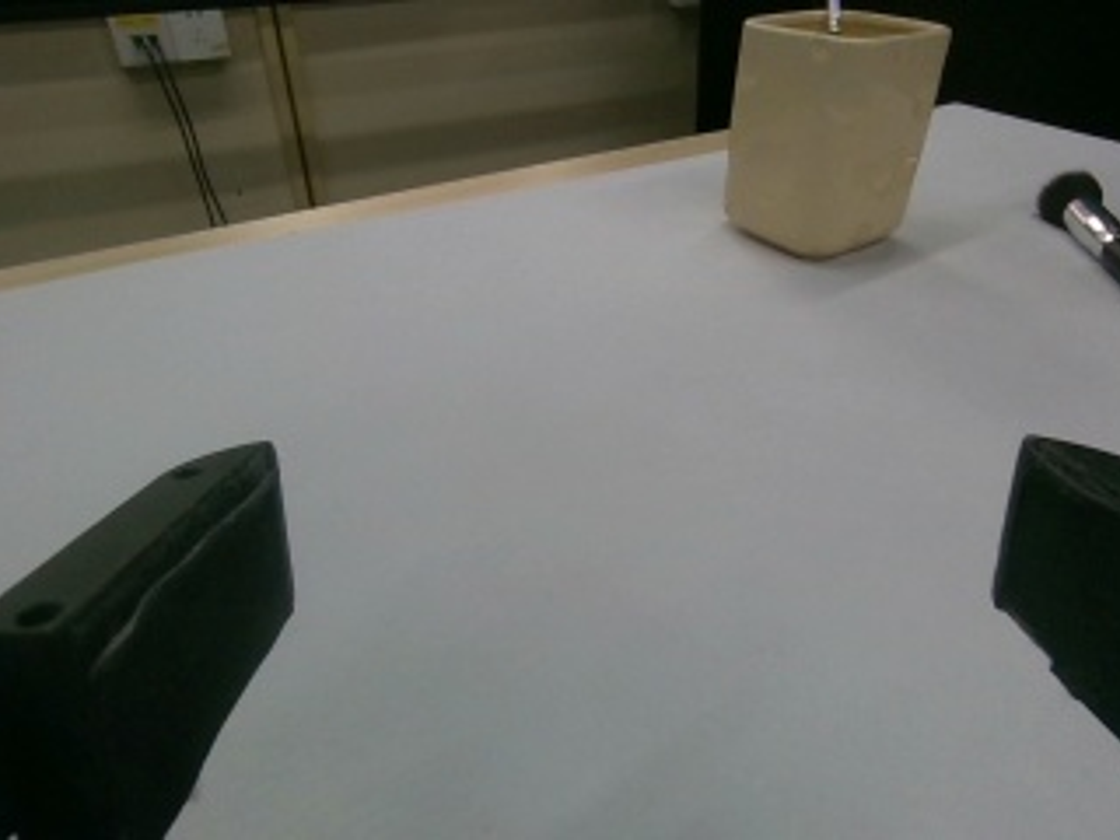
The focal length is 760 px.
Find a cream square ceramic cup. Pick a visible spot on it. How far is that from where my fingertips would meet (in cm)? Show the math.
Where the fingertips would meet: pixel (636, 464), depth ≈ 11.2 cm
Cream square ceramic cup: pixel (838, 92), depth ≈ 34.5 cm
Ahead = object depth - fingertip depth = 34.5 - 11.2 = 23.3 cm
Right of the fingertips ≈ 11.5 cm
Down from the fingertips ≈ -15.6 cm
Distance = sqrt(ahead^2 + right^2 + down^2) = sqrt(23.3^2 + 11.5^2 + (-15.6)^2) = 30.3 cm
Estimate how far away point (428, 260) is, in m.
0.40
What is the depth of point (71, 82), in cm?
116.4
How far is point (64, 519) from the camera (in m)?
0.24
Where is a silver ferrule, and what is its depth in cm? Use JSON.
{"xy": [1093, 229], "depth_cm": 40.2}
